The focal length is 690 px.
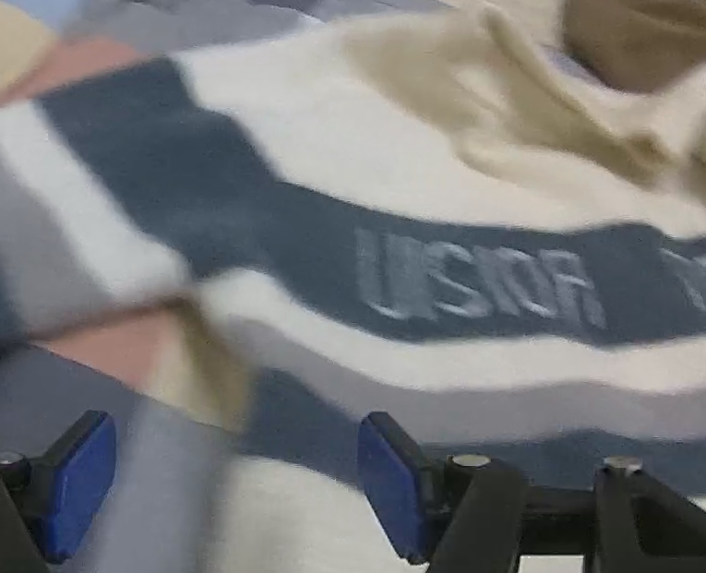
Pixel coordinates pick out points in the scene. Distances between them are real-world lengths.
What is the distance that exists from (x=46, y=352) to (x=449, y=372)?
0.180 meters

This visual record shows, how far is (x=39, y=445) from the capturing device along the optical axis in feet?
0.807

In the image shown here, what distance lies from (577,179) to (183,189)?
26.3cm

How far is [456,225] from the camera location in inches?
15.79

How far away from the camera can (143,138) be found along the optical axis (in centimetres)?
34.8

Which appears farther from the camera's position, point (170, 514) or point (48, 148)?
point (48, 148)

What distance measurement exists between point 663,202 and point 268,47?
0.933 ft

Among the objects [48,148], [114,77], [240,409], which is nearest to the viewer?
[240,409]

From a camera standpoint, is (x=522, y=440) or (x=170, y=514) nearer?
(x=170, y=514)

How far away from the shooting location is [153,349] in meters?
0.287

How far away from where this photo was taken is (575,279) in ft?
1.261

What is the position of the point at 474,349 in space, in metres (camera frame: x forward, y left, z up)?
(0.332, -0.060, -0.030)

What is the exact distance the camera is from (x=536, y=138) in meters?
0.469

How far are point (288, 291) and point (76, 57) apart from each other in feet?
0.870

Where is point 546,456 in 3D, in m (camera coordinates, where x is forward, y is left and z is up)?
(0.289, -0.086, -0.074)

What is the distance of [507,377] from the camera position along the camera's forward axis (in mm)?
320

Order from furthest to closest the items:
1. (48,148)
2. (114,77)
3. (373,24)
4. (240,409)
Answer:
(373,24) → (114,77) → (48,148) → (240,409)

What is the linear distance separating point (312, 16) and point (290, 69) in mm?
184

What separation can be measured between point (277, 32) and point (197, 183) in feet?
0.871

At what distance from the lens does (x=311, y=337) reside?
291 mm

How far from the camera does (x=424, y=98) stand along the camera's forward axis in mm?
468

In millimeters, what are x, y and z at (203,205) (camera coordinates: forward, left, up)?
(325, 71, 39)

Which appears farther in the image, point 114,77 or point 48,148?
point 114,77
